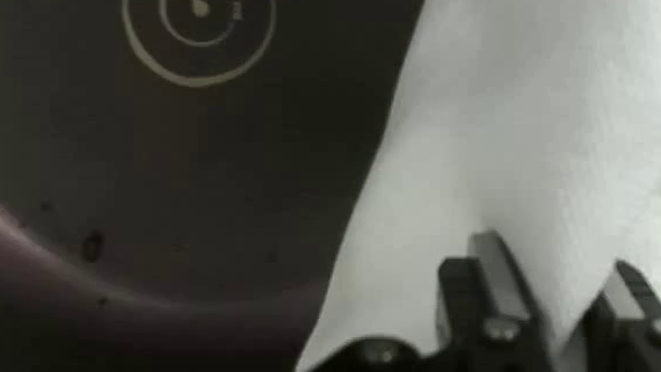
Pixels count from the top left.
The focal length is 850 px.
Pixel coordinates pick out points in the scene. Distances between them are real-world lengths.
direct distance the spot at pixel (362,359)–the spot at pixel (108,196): 24.8 cm.
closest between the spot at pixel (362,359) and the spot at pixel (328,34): The spot at pixel (362,359).
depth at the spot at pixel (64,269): 35.0 cm.
